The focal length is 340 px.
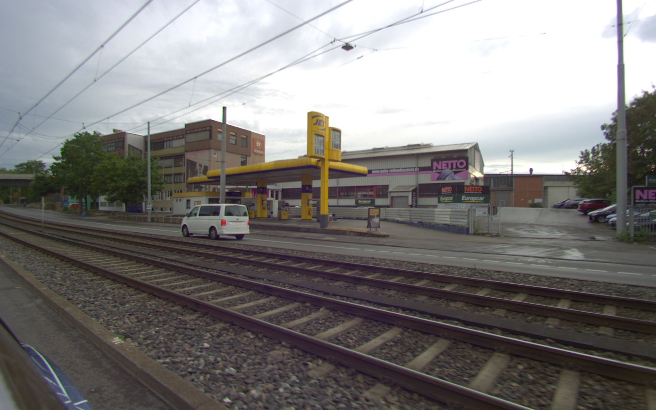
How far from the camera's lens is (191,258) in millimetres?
11536

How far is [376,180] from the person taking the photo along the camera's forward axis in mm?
52901

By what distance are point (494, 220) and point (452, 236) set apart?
2733 millimetres

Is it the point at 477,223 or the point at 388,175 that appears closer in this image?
the point at 477,223

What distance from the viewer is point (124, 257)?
1147cm

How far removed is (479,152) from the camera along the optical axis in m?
54.9

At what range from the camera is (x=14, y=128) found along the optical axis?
22358 mm

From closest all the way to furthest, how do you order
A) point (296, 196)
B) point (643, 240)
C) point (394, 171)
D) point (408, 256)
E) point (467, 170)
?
point (408, 256) < point (643, 240) < point (467, 170) < point (394, 171) < point (296, 196)

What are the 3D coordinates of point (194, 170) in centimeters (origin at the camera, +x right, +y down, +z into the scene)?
(-2293, -583, 6094)

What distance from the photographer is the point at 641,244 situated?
16697 millimetres

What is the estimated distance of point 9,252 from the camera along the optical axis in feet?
41.0

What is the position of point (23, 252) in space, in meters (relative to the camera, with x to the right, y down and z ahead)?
(-11.34, 1.80, 12.89)

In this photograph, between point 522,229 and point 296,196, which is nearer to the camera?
point 522,229

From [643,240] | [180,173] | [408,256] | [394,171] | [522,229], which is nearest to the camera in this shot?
[408,256]

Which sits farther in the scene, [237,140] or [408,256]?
[237,140]

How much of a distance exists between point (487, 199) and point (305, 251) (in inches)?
608

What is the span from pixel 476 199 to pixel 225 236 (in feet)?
54.4

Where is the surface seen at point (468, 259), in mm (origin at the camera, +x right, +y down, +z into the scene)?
(5207, 1935, 12190)

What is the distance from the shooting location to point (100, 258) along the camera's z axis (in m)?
11.8

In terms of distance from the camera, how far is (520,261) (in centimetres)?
1182

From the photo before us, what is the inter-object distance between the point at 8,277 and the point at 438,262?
11250 millimetres

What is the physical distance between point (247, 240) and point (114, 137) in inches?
2628

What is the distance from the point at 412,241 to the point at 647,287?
12.5 meters
